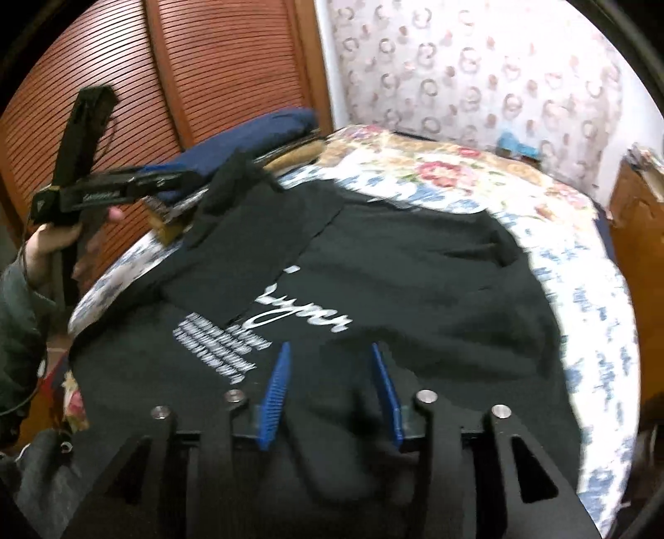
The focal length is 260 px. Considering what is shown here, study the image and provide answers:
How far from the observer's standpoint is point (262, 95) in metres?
0.882

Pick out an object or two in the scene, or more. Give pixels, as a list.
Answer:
- blue-flowered sheet (589, 331)
- slatted wardrobe (124, 83)
- lettering (317, 321)

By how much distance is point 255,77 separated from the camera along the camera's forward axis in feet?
2.639

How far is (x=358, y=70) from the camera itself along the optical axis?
4.923 feet

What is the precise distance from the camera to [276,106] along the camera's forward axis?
971mm

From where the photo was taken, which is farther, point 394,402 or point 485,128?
point 485,128

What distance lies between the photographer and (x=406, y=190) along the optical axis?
752 millimetres

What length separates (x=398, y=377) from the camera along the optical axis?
0.083 meters

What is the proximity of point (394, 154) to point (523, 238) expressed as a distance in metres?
0.675

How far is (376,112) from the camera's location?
171.3 centimetres

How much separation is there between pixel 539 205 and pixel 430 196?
17.60 inches

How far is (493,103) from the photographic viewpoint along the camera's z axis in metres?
1.159

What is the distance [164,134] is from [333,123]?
5.178ft

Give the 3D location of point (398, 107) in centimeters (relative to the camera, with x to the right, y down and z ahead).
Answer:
(51.7, -134.1, 158.4)

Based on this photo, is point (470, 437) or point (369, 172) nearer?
point (470, 437)

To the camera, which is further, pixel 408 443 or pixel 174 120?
pixel 174 120

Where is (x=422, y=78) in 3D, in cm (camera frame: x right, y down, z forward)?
(65.3, -146.1, 131.3)

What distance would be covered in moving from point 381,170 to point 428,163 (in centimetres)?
22.4
